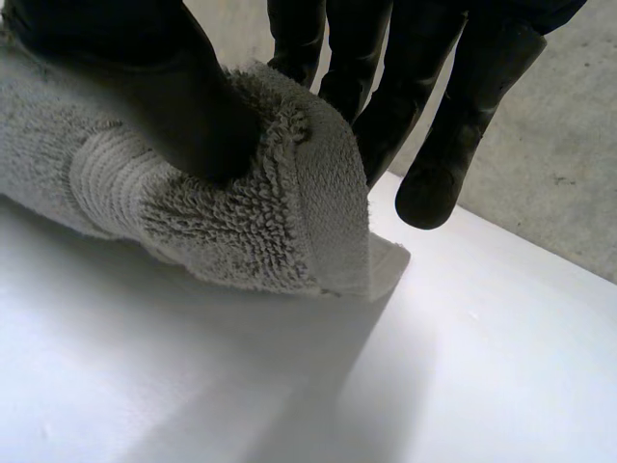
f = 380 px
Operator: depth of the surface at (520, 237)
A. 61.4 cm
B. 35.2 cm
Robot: A. 61.4 cm
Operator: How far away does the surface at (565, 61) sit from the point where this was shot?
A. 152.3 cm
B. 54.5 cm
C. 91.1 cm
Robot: B. 54.5 cm
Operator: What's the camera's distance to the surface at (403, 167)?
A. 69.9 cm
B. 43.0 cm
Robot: A. 69.9 cm
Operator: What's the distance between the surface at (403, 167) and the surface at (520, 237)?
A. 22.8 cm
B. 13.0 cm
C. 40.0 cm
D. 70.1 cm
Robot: A. 22.8 cm
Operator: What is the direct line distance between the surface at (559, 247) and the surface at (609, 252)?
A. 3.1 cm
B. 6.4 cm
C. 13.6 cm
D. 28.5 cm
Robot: B. 6.4 cm
